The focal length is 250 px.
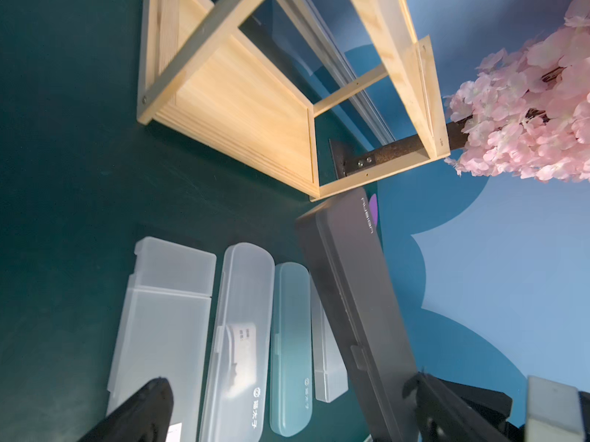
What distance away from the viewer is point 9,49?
18.1cm

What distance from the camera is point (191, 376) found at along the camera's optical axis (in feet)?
0.705

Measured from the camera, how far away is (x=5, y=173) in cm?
16.6

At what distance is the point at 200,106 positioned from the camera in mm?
269

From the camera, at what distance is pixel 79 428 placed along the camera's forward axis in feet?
0.544

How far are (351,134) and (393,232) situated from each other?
0.323 metres

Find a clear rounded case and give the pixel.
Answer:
(239, 329)

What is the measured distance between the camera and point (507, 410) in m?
0.186

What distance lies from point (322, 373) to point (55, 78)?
1.443ft

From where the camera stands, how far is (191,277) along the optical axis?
23.3 centimetres

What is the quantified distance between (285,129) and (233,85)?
0.333ft

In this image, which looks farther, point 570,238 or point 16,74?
point 570,238

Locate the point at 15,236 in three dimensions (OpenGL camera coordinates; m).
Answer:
(-0.186, -0.009, -0.163)

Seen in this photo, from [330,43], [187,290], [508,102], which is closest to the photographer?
[187,290]

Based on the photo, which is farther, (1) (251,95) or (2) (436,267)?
(2) (436,267)

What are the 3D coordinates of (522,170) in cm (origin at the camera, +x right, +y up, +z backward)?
(39.2, 8.1, -43.4)

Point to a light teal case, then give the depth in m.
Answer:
(290, 344), 0.331 m

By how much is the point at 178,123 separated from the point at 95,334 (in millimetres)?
183

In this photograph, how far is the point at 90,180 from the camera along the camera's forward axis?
0.202 meters
